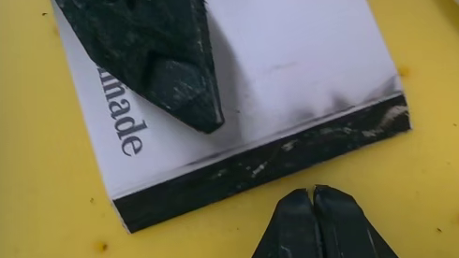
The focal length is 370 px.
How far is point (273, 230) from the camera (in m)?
0.078
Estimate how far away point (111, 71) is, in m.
0.084
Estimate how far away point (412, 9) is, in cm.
12.2
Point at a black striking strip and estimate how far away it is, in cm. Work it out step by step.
Pixel: (240, 172)
Opposite edges: (121, 217), (406, 112)
Span in the image = sqrt((406 - 121)**2 + (217 - 112)**2) = 304 px
Physical span ~ 8.3 cm
Distance = focal length * physical span / span in the image = 370 * 8.3 / 304 = 10.1 cm
